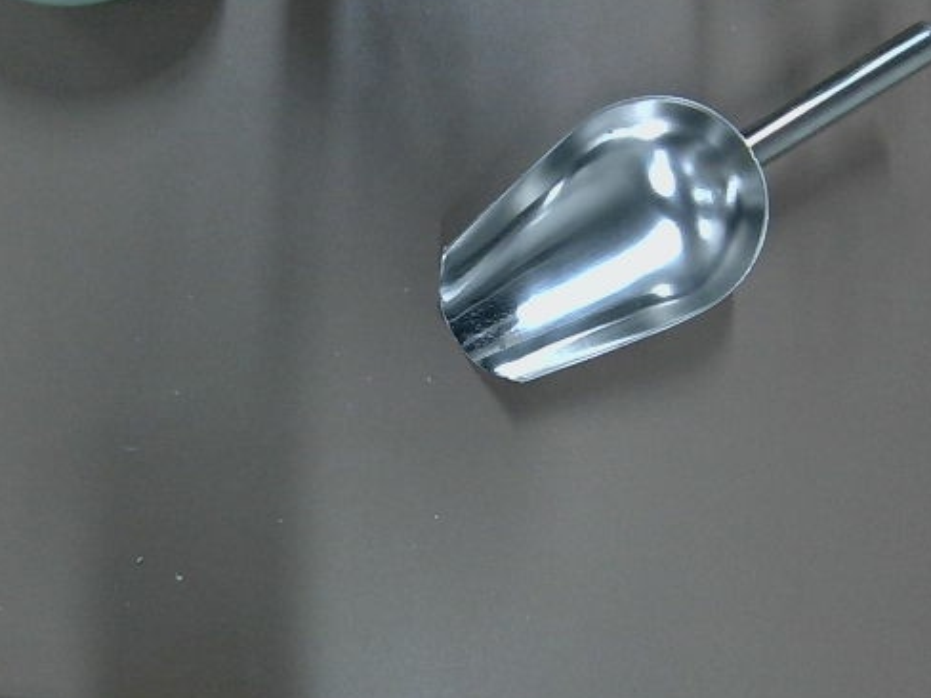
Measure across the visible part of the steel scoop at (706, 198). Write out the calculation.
Actual span ≈ 8.6 cm
Edges: (639, 98), (751, 266)
Apparent span = √((751 − 639)² + (266 − 98)²) = 202 px
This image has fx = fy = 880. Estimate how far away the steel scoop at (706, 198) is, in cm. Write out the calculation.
Depth = focal length × actual span / apparent span = 880 × 8.6 / 202 = 37.5 cm
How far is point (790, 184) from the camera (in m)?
0.41
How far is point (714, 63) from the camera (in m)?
0.42
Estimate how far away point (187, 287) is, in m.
0.40
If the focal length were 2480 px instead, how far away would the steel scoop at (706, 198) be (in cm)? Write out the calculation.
Depth = focal length × actual span / apparent span = 2480 × 8.6 / 202 = 105.6 cm
